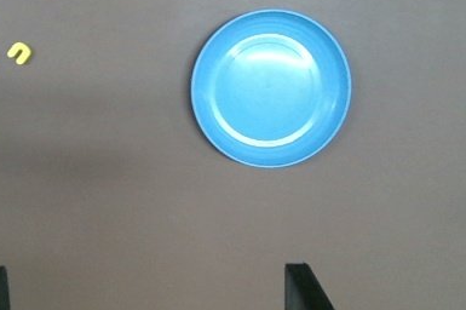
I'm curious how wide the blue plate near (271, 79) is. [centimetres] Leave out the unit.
19.7
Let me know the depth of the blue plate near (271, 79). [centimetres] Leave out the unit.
59.7
